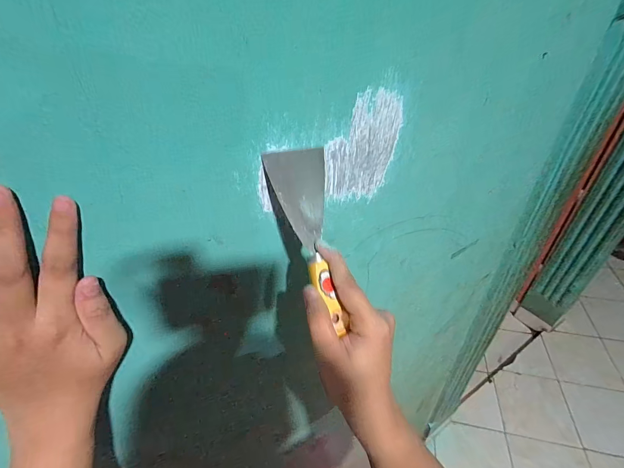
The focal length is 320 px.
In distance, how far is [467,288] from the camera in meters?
0.686

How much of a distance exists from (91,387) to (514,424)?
1.664 metres

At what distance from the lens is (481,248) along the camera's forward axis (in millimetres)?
615

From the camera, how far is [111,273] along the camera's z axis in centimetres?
23.7

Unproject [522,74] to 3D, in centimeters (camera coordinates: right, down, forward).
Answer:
(25.7, -19.5, 38.8)

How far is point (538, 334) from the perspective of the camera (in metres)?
1.670

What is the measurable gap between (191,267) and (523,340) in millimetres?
1924

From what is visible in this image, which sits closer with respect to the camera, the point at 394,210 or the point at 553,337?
the point at 394,210

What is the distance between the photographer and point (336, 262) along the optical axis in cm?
26.1

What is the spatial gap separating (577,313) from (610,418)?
513 millimetres

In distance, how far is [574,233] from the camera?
1.444m

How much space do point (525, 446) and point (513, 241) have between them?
44.35 inches

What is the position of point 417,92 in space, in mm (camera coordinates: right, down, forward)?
(103, -138, 310)

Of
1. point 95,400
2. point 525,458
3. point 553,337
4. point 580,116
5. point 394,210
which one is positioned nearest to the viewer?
point 95,400

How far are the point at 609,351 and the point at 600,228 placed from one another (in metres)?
0.595

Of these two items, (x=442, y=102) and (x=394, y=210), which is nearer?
(x=442, y=102)

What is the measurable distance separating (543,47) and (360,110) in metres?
0.276

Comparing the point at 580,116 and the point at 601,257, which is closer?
the point at 580,116

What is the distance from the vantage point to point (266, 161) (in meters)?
0.253

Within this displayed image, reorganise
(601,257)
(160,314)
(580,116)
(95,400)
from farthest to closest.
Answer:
(601,257), (580,116), (160,314), (95,400)

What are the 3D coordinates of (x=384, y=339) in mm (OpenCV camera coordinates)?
(57, 83, 250)

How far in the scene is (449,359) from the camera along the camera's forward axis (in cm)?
90.9

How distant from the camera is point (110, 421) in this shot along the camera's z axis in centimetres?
31.1
